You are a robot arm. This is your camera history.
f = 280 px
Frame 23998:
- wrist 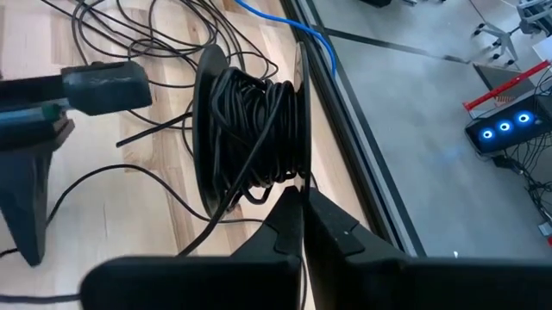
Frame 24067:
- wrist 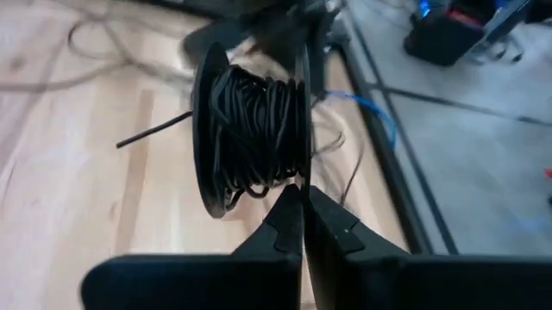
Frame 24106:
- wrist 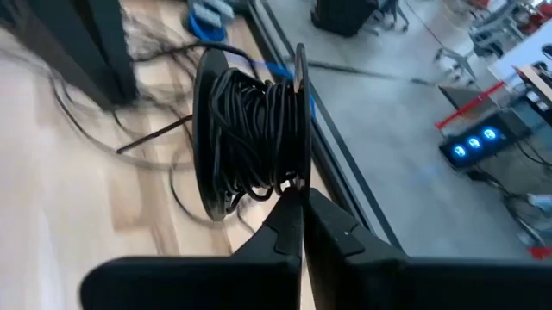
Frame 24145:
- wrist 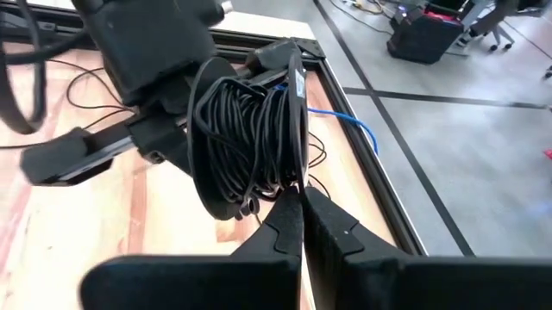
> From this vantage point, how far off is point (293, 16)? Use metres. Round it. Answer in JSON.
{"answer_m": 2.5}
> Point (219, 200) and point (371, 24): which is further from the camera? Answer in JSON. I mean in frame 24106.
{"answer": "point (371, 24)"}
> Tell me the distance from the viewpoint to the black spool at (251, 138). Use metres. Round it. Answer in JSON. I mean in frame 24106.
{"answer_m": 0.1}
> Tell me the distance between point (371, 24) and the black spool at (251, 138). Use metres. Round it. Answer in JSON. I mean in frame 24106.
{"answer_m": 3.7}
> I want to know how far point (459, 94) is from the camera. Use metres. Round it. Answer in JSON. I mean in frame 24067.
{"answer_m": 2.4}
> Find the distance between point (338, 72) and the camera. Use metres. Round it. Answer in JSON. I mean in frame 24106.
{"answer_m": 2.3}
